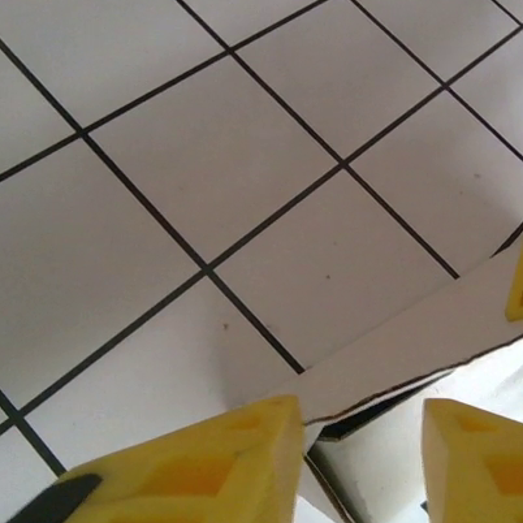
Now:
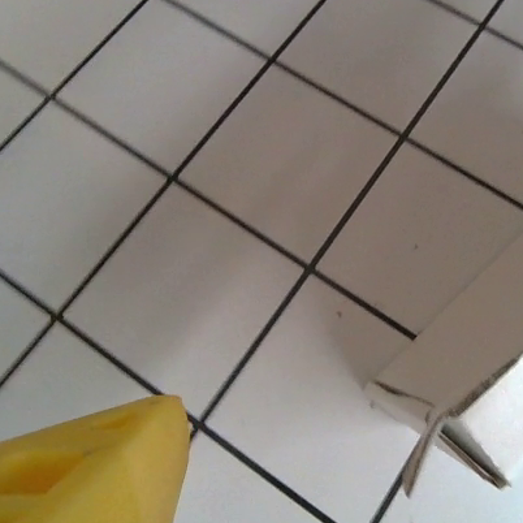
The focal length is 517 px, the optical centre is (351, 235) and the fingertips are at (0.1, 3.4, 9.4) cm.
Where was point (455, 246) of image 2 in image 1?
[369, 287]
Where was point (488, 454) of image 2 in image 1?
[363, 498]
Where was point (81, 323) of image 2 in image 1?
out of view
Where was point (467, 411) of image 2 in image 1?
[353, 435]
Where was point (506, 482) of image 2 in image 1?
out of view
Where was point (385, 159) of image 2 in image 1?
[319, 180]
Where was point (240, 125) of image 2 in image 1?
[175, 102]
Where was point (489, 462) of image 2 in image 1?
[362, 508]
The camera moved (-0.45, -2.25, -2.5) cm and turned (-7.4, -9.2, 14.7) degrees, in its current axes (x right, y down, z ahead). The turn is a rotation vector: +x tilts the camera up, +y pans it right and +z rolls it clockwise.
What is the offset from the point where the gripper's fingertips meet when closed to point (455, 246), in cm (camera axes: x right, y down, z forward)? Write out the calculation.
Match in image 1: (369, 287)
Lens distortion: small
Corrected for the turn = (369, 287) rotated by (7.4, 9.2, -14.7) degrees = (457, 204)
Disparity in y = 204 - 246 = -42 px
Pixels from centre = 204 - 235 = -31 px
Depth = (focal length · move down - pixels from centre · move ahead) / disparity = (517 · (-2.25) - (-31) · (-2.5)) / (-42) = (-1163.25 - 77.5) / (-42) = -1240.75 / (-42) = 29.5 cm
Right of the camera = (x - centre x) · depth / focal length = (455 - 351) · 29.5 / 517 = 5.9 cm
Down from the camera = (y - centre y) · depth / focal length = (246 - 235) · 29.5 / 517 = 0.6 cm
Offset = (right, down, depth) - fingertips = (5.9, 0.6, 29.5) - (0.1, 3.4, 9.4) = (5.8, -2.8, 20.1) cm
Would closing now pinch that exact spot? no
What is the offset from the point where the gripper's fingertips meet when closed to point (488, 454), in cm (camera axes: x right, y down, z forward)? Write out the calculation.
Match in image 1: (363, 498)
Lens distortion: small
Corrected for the turn = (363, 498) rotated by (7.4, 9.2, -14.7) degrees = (500, 403)
Disparity in y = 403 - 454 = -51 px
Pixels from centre = 403 - 235 = 168 px
Depth = (focal length · move down - pixels from centre · move ahead) / disparity = (517 · (-2.25) - 168 · (-2.5)) / (-51) = (-1163.25 - (-420)) / (-51) = -743.25 / (-51) = 14.6 cm
Right of the camera = (x - centre x) · depth / focal length = (488 - 351) · 14.6 / 517 = 3.9 cm
Down from the camera = (y - centre y) · depth / focal length = (454 - 235) · 14.6 / 517 = 6.2 cm
Offset = (right, down, depth) - fingertips = (3.9, 6.2, 14.6) - (0.1, 3.4, 9.4) = (3.8, 2.8, 5.2) cm
Would closing now pinch that exact spot? no
